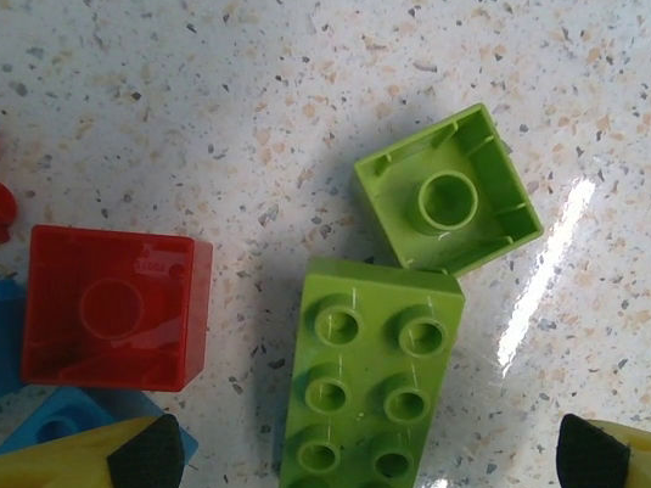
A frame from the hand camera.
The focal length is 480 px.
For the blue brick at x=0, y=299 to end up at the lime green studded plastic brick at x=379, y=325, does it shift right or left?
Right
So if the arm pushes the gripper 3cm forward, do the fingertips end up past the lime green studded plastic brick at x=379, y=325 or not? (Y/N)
Y
